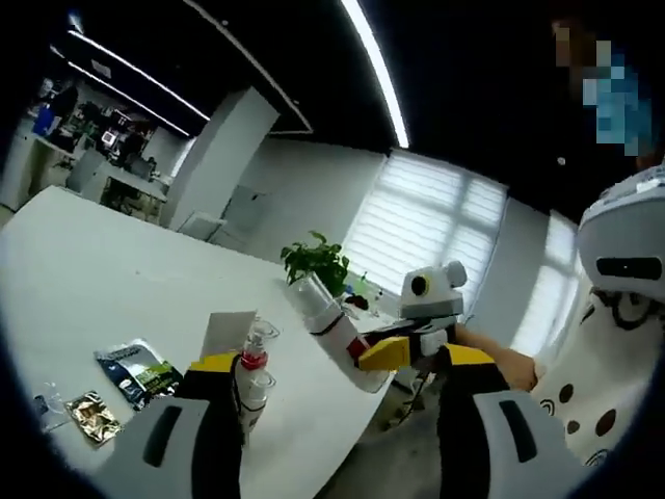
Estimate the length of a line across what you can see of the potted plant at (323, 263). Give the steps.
Actual span ≈ 36.0 cm
Opposite edges: (282, 252), (347, 270)
Span in the image = √((347 − 282)² + (270 − 252)²) = 67 px
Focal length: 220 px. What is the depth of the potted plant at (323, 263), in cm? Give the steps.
Depth = focal length × actual span ÷ span in the image = 220 × 36.0 ÷ 67 = 118.2 cm
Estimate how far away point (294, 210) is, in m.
3.124
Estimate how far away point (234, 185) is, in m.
2.812
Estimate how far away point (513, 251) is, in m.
2.033
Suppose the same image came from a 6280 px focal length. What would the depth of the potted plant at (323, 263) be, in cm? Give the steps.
Depth = focal length × actual span ÷ span in the image = 6280 × 36.0 ÷ 67 = 3374.3 cm
